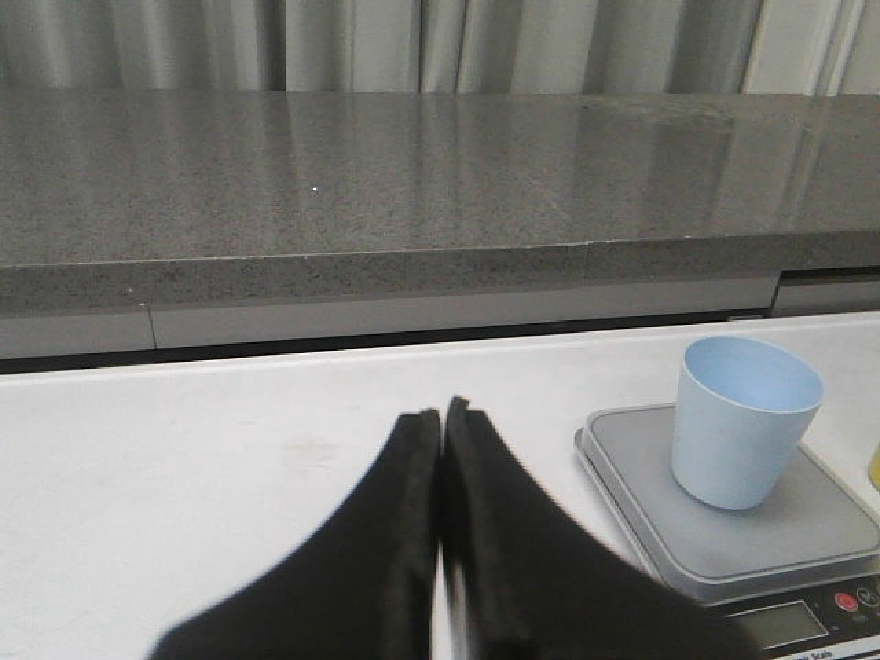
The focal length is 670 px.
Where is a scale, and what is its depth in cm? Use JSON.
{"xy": [789, 564], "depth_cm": 36.8}
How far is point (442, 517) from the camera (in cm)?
10.8
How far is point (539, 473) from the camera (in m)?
0.48
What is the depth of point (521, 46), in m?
1.16
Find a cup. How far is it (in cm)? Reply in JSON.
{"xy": [750, 413], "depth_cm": 35.6}
